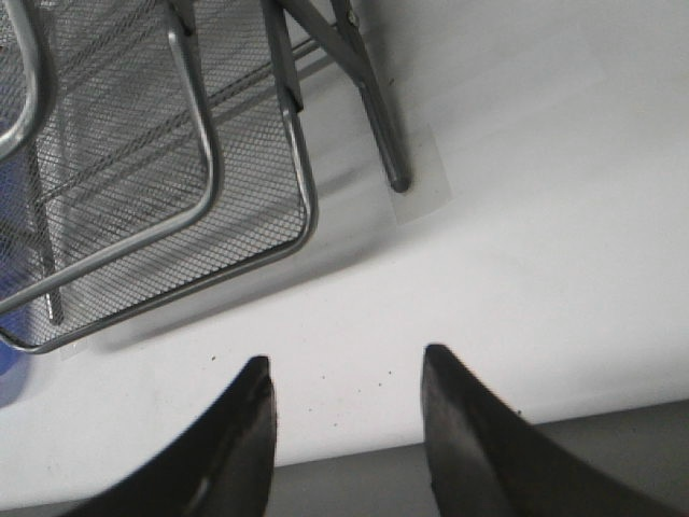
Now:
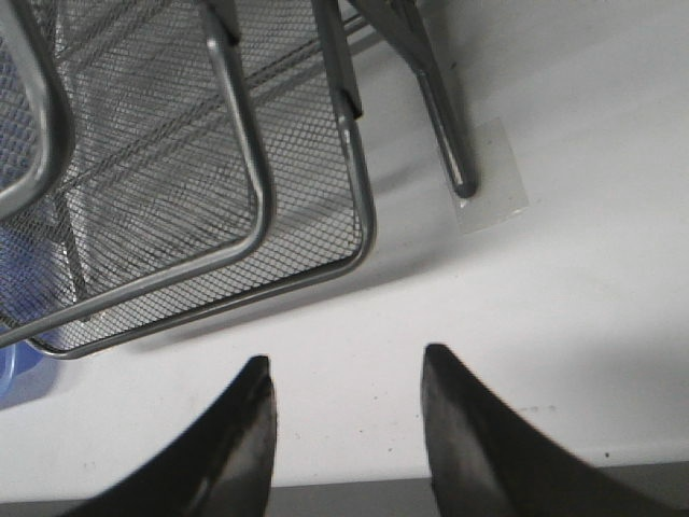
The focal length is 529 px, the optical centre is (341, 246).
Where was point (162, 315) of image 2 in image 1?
[128, 303]
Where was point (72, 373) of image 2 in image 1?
[41, 378]
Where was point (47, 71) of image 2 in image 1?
[39, 36]
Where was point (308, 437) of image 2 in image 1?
hidden
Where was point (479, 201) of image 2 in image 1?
[412, 196]
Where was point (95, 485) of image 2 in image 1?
[59, 489]
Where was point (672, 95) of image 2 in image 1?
[563, 101]
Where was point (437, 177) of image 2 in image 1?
[377, 176]
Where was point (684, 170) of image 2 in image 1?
[573, 161]
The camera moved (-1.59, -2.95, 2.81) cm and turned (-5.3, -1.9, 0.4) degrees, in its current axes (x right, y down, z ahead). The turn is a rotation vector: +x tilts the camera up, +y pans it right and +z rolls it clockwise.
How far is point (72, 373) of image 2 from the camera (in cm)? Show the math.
Same point in image 1: (41, 378)
Lens distortion: small
With the camera's turn undone = (41, 378) rotated by (5.3, 1.9, -0.4) degrees = (70, 327)
Shift in y = 327 - 373 = -46 px
Pixels from centre = 327 - 246 = 81 px
Depth = (focal length * move down - pixels from centre * move ahead) / shift = (529 * (-2.95) - 81 * 2.81) / (-46) = (-1560.55 - 227.61) / (-46) = -1788.16 / (-46) = 38.9 cm
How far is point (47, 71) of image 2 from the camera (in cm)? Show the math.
Same point in image 1: (39, 36)
Lens distortion: small
With the camera's turn undone = (39, 36) rotated by (5.3, 1.9, -0.4) degrees = (48, -16)
Shift in y = -16 - 71 = -87 px
Pixels from centre = -16 - 246 = -262 px
Depth = (focal length * move down - pixels from centre * move ahead) / shift = (529 * (-2.95) - (-262) * 2.81) / (-87) = (-1560.55 - (-736.22)) / (-87) = -824.33 / (-87) = 9.5 cm
